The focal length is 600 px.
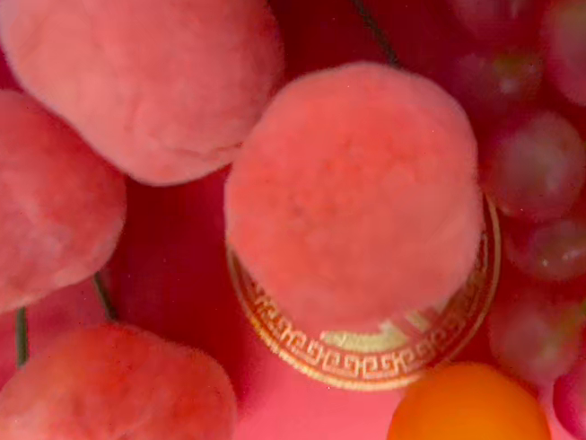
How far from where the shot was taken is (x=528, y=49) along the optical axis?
91 mm

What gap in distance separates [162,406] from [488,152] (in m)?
0.073

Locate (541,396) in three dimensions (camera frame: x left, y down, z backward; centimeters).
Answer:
(-5.2, 3.5, -11.9)

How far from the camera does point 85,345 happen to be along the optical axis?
125 mm

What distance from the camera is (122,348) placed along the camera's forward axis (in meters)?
0.126

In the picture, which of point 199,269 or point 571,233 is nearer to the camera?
point 571,233

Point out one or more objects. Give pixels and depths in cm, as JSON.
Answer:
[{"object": "gold emblem", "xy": [374, 353], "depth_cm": 13.5}]

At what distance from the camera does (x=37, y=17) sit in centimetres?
10.5

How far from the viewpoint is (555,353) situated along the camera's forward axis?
0.105 metres

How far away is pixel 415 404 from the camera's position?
0.368ft

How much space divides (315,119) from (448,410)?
54 millimetres

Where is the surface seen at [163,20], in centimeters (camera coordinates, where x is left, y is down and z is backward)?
(1.7, -2.7, -10.0)

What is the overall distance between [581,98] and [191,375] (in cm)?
8.8

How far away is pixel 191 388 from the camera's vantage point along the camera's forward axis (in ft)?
0.414

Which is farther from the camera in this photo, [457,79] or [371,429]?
[371,429]

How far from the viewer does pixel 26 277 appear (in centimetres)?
12.0

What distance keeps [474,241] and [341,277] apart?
24 mm
